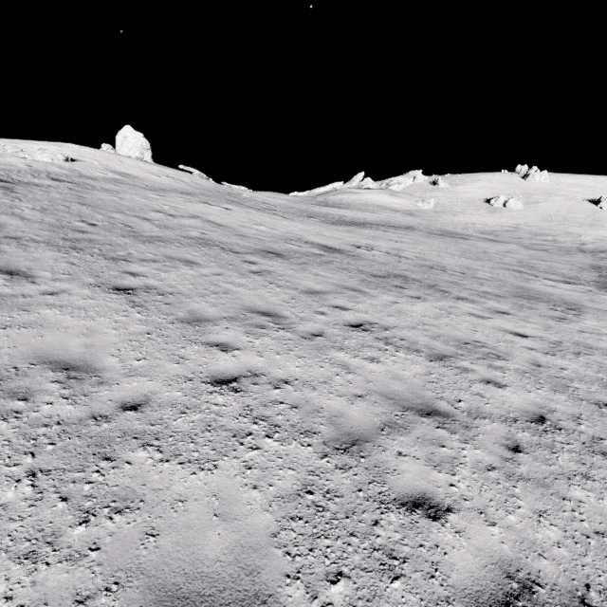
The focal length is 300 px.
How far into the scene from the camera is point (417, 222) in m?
48.1

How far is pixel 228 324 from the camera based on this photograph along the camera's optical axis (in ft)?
22.4

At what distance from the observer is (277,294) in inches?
355

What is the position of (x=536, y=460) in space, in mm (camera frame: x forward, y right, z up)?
(4719, 3620, -2440)

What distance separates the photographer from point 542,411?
6039 millimetres

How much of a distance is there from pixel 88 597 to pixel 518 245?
48137 mm

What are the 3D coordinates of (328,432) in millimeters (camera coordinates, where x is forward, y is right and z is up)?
(4461, 369, -1903)

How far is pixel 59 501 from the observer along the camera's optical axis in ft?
9.68

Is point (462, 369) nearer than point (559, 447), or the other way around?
point (559, 447)

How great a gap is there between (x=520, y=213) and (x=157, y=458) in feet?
284

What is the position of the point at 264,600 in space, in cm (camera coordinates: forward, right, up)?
(256, -33, -251)

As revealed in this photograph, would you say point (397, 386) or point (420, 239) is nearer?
point (397, 386)

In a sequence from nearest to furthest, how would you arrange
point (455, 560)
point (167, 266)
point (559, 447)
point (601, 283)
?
point (455, 560) < point (559, 447) < point (167, 266) < point (601, 283)

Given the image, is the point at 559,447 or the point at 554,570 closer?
the point at 554,570

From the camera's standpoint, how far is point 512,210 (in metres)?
71.7

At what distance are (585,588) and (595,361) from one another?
8.01 m

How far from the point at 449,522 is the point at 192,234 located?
1291 centimetres

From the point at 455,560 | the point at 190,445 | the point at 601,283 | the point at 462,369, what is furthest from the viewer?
the point at 601,283

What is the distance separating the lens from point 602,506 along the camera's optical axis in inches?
162

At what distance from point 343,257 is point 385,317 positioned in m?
6.33

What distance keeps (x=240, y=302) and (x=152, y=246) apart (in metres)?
4.98

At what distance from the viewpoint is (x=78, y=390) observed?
4262 millimetres

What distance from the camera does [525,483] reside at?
4.26 meters
